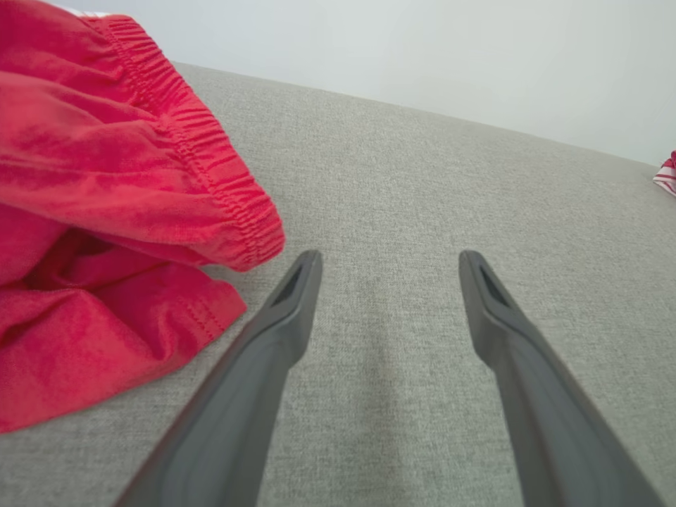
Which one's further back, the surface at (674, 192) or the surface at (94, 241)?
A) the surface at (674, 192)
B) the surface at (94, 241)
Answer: A
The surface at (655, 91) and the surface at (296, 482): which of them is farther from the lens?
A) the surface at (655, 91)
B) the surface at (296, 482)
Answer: A
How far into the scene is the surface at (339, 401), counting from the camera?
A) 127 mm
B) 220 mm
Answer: A
